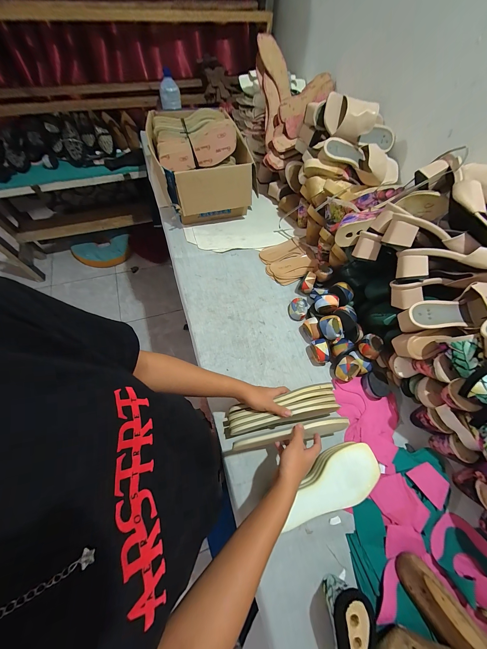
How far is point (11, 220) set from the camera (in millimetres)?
1283

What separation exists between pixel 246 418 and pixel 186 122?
92.8cm

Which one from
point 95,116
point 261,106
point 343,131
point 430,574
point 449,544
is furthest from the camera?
point 95,116

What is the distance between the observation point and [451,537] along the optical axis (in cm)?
46.4

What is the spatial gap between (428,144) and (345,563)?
0.943 metres

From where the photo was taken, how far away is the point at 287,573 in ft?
1.396

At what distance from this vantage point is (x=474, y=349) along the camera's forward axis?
1.293ft

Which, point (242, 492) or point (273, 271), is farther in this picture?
point (273, 271)

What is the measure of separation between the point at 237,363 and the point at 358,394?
0.313 m

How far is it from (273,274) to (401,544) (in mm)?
687

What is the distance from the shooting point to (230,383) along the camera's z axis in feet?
1.457

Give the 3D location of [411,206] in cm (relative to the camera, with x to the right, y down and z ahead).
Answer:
(38.8, -27.3, 52.4)

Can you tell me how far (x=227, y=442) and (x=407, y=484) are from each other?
1.278 feet

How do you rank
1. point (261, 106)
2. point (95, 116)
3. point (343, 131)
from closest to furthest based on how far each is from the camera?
point (343, 131), point (261, 106), point (95, 116)

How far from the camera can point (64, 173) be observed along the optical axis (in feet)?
3.280

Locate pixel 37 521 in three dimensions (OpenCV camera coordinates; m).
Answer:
(-0.118, 0.113, 0.130)

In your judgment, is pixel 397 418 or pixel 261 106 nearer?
pixel 397 418

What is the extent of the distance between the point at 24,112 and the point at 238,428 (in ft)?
4.455

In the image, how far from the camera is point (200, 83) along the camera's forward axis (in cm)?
102.8

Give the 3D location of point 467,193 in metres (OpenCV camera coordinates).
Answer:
(0.417, -0.244, 0.421)

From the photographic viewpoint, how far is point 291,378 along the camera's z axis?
581 mm

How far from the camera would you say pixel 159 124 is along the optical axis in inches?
28.63

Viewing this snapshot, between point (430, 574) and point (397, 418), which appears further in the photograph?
point (397, 418)
